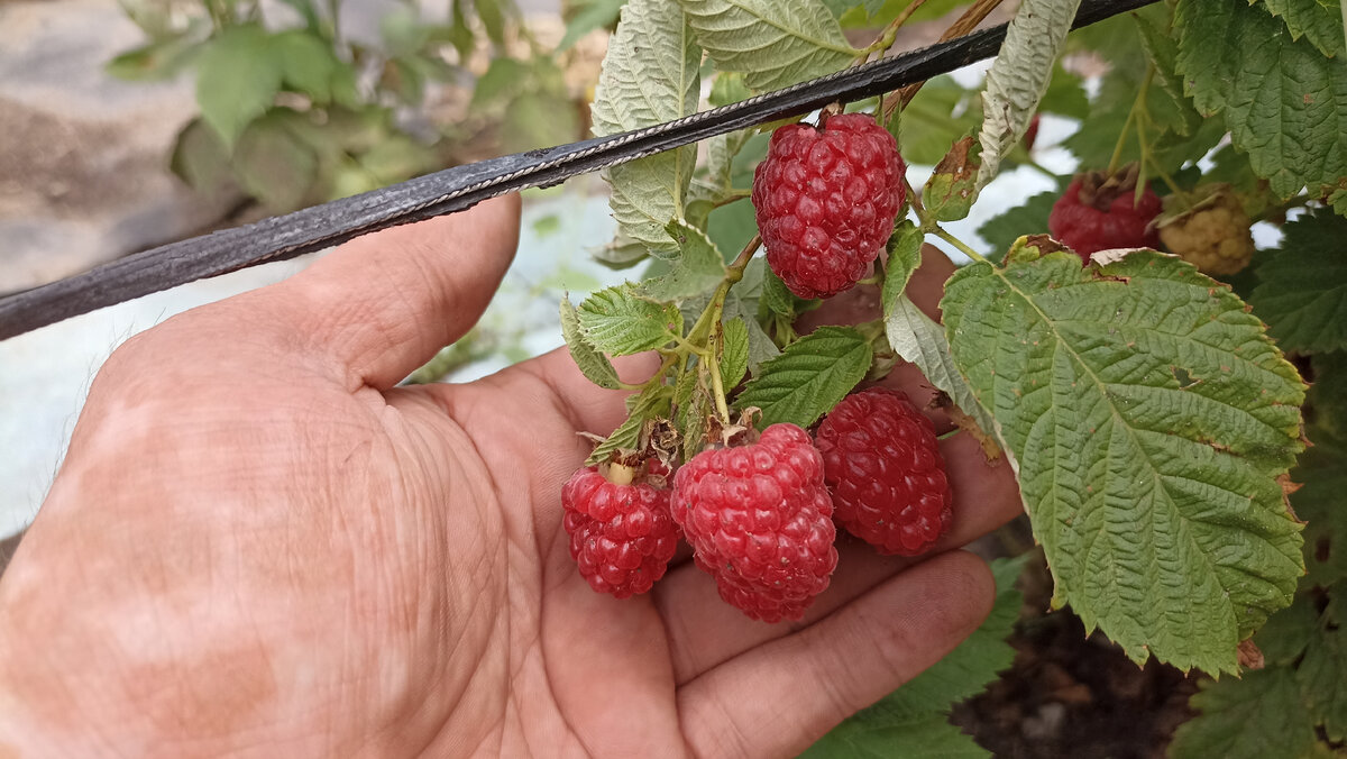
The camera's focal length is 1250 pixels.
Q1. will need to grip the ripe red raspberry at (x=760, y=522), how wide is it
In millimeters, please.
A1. 23 millimeters

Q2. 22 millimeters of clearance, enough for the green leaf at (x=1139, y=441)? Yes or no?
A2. no

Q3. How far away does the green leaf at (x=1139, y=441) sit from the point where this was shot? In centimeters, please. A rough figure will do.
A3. 19 centimeters

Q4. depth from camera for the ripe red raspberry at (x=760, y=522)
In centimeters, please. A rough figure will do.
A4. 19 centimeters

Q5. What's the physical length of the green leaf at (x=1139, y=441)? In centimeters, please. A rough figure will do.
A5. 7 centimeters

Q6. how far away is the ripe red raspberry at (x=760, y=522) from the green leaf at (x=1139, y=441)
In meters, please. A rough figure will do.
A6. 0.06 meters

